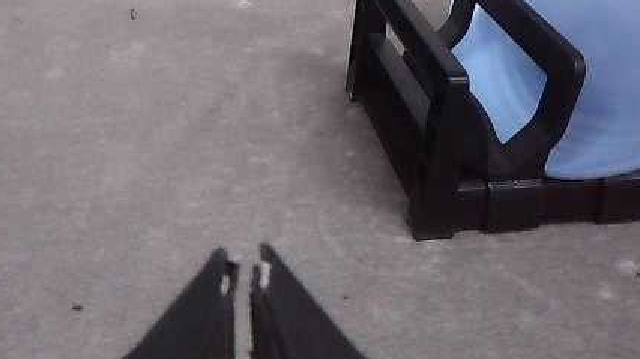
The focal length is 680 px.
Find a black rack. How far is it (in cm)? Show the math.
Location: (469, 181)
Opposite edges: (525, 2), (525, 229)
Span in the image = 229 - 2 = 227 px
True span ≈ 9.7 cm
Distance from the camera = focal length * true span / span in the image = 680 * 9.7 / 227 = 29.1 cm
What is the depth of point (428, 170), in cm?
27.0
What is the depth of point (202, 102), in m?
0.37
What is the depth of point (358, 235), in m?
0.29
